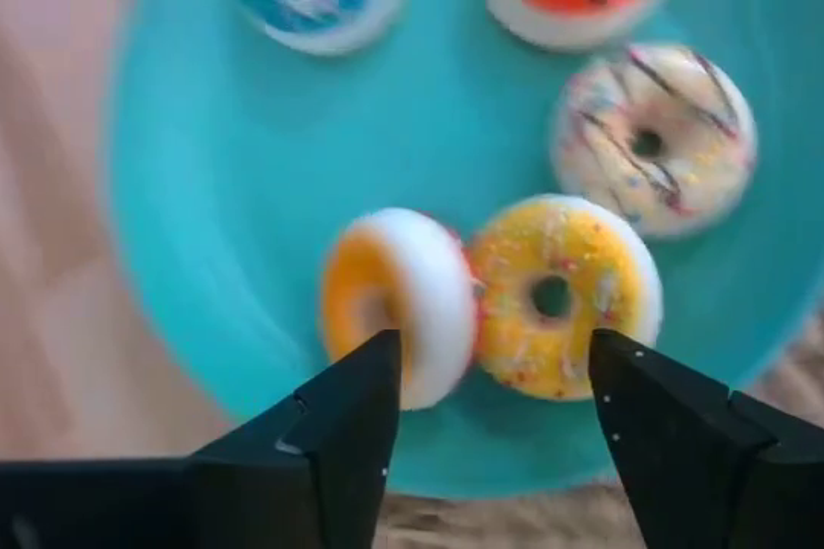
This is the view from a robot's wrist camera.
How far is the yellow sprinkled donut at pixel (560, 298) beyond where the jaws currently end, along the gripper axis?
1.7 cm
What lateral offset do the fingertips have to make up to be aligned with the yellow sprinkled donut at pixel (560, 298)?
right by 1.5 cm
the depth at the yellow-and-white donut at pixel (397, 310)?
11.7 cm
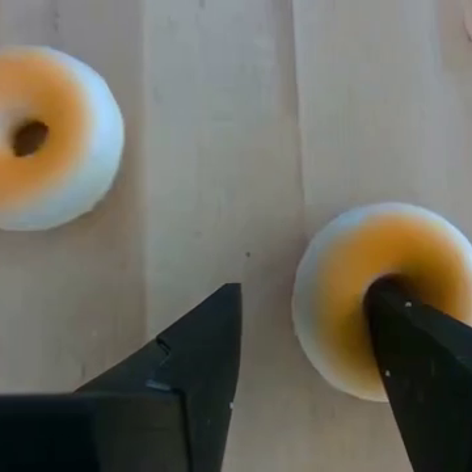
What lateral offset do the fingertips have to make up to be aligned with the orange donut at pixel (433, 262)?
right by 2.7 cm
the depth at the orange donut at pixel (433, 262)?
9.9 cm
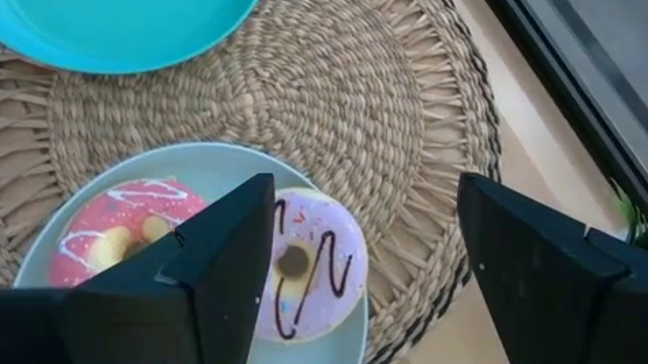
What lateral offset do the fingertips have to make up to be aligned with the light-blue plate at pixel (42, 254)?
left by 16.1 cm
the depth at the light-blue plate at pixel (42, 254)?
22.7 cm
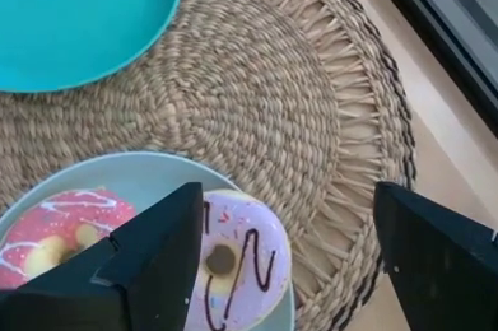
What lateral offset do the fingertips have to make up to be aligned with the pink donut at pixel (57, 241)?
left by 12.1 cm
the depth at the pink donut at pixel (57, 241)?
22.7 cm
